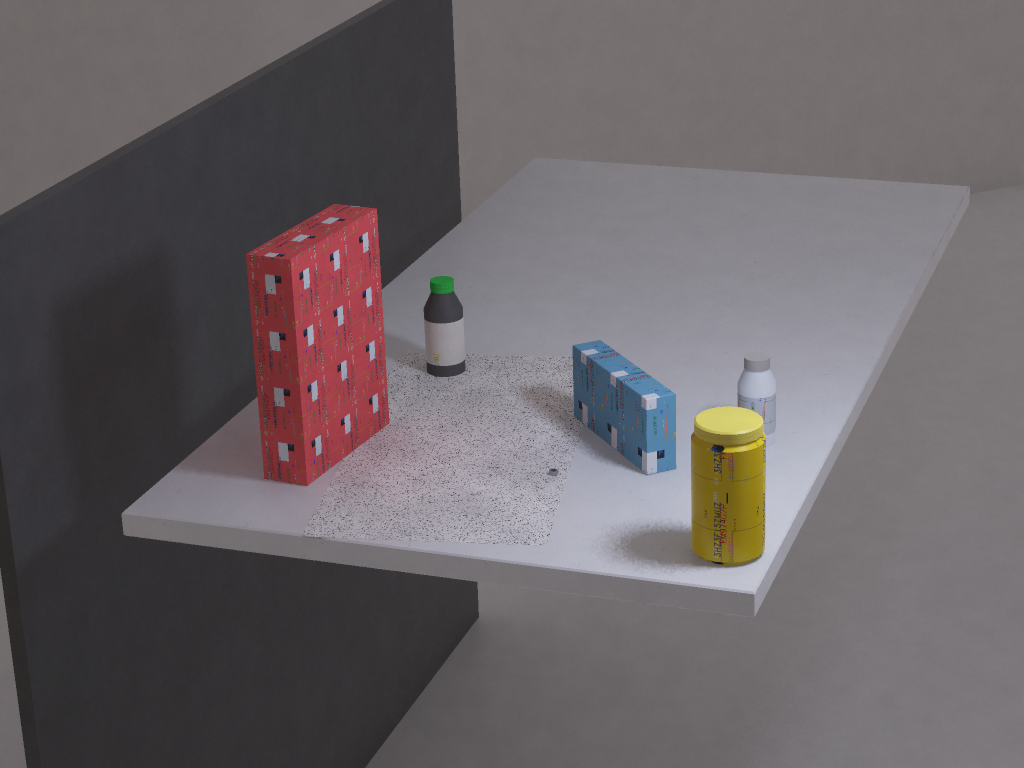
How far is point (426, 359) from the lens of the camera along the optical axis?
281.5 cm

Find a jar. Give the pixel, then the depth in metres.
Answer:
(728, 485), 2.256 metres

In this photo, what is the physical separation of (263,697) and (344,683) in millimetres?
303

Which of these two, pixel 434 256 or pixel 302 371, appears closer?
pixel 302 371

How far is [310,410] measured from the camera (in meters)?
2.493

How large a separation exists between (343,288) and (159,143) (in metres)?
0.388

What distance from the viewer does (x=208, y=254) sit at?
2.914 meters

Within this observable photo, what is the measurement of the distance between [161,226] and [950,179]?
391.7 cm

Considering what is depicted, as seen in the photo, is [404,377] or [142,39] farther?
[142,39]

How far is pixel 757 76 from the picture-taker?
5.929m

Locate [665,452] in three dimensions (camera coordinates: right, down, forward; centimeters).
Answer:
(17.2, 7.7, 250.7)

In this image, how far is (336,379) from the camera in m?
2.538

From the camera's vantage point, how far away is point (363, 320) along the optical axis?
2.577 m

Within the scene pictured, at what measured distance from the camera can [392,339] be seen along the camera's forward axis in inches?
115.53

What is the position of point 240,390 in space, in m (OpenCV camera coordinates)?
(-0.370, 0.009, 3.043)

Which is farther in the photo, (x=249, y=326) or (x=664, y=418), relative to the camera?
(x=249, y=326)

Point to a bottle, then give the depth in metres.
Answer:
[759,391], 2.542 metres

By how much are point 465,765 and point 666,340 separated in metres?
1.020

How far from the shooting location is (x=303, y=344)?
96.83 inches
